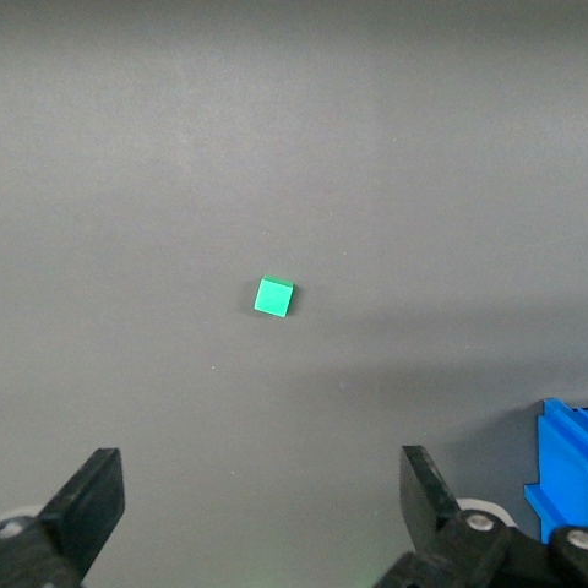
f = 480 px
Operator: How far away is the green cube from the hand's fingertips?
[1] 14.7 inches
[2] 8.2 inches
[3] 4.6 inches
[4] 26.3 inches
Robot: 1
